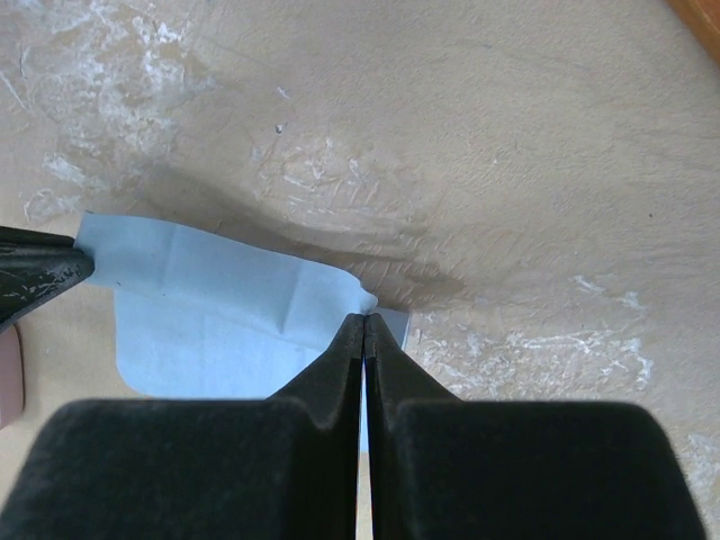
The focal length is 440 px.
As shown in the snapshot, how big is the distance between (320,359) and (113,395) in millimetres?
176

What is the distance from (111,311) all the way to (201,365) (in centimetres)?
5.1

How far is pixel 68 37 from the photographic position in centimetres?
17.6

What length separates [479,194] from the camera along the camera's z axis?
0.162 meters

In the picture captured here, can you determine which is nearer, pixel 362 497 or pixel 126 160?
pixel 362 497

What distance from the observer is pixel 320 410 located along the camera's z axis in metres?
0.072

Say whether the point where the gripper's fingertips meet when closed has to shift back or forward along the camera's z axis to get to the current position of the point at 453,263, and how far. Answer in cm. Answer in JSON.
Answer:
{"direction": "forward", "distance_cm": 2.1}

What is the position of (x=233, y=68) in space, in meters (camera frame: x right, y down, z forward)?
(-0.051, -0.079, 0.166)

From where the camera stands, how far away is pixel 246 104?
6.65 inches

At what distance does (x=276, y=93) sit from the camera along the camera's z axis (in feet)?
0.544

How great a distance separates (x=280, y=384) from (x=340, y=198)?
0.088 metres

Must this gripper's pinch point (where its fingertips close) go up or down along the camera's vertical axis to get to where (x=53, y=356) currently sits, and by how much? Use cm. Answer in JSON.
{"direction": "down", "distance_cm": 2.6}

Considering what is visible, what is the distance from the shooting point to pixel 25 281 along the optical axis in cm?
14.6

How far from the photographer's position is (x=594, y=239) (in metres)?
0.158

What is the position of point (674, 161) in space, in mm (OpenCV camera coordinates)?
(103, -38, 146)

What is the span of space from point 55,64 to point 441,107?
0.159m

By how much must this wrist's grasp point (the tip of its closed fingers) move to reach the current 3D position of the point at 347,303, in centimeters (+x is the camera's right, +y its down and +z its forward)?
(-0.6, -0.6, 0.5)

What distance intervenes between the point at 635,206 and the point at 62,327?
25.9cm

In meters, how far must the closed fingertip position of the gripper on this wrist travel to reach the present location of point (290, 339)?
0.032

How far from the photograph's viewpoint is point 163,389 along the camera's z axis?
215 millimetres

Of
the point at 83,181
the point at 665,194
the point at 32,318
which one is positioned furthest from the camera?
the point at 32,318

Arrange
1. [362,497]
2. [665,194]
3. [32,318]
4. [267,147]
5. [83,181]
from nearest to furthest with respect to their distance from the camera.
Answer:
1. [362,497]
2. [665,194]
3. [267,147]
4. [83,181]
5. [32,318]

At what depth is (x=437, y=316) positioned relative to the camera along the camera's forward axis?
178 mm

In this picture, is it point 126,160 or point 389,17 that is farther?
point 126,160

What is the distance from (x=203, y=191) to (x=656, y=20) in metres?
0.171

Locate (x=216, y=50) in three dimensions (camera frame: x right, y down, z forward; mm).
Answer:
(-57, -85, 166)
